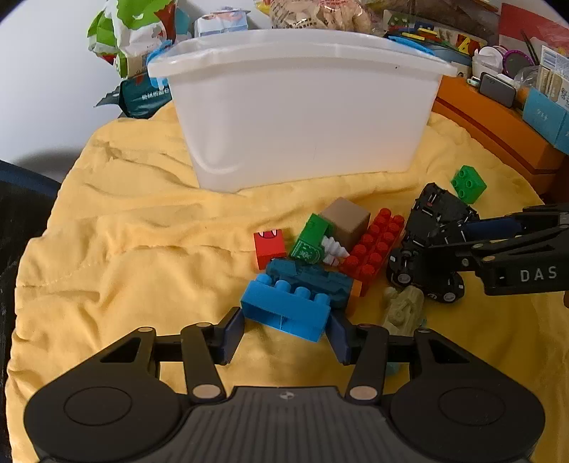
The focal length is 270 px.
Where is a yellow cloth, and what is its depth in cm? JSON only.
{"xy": [125, 249], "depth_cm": 19.2}
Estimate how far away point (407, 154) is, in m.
0.25
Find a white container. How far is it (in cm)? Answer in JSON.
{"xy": [302, 118], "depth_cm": 19.9}
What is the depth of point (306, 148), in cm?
22.5
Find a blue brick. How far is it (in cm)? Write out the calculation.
Pixel: (288, 310)
Edge pixels: (244, 293), (327, 320)
Apparent size = √((327 − 244)² + (320 − 293)²) = 87 px
True size ≈ 4.7 cm
Distance from the camera = focal length × true size ÷ apparent size = 270 × 4.7 ÷ 87 = 14.6 cm
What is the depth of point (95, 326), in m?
0.15
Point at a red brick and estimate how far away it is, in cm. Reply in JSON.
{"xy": [373, 249], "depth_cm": 18.3}
